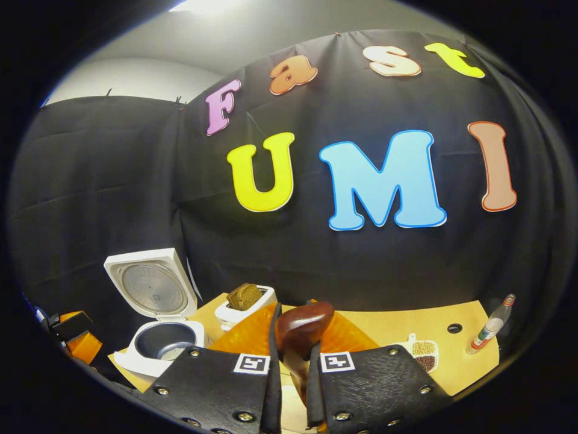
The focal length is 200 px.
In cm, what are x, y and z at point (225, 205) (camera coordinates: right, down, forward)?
(-28.7, -6.1, 84.0)

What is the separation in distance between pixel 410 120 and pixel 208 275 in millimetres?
1240

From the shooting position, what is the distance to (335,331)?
0.294 ft

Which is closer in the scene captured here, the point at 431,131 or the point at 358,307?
the point at 431,131

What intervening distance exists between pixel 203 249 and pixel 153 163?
659 mm

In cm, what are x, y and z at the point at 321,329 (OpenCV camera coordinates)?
(1.6, 6.4, 8.2)

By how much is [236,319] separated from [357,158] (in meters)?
0.63

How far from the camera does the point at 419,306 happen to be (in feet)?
1.58

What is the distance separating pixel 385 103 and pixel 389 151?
0.19m

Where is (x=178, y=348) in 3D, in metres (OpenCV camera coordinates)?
(-0.336, 0.443, 0.378)

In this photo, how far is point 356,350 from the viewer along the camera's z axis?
0.227 feet

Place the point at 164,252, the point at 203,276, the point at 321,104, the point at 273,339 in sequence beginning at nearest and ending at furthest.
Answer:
1. the point at 273,339
2. the point at 164,252
3. the point at 321,104
4. the point at 203,276

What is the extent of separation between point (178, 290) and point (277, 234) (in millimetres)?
421

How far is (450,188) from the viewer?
0.39 metres

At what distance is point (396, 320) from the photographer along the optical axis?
48.6 centimetres

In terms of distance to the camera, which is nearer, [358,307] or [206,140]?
[358,307]

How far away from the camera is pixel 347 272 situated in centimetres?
60.0

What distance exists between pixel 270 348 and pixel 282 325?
1.6 cm

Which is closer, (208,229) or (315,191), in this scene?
(315,191)

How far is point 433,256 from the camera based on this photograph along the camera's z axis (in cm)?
44.7

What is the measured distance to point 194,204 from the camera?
0.97 meters

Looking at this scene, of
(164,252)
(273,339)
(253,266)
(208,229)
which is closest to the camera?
(273,339)

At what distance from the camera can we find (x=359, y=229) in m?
0.56
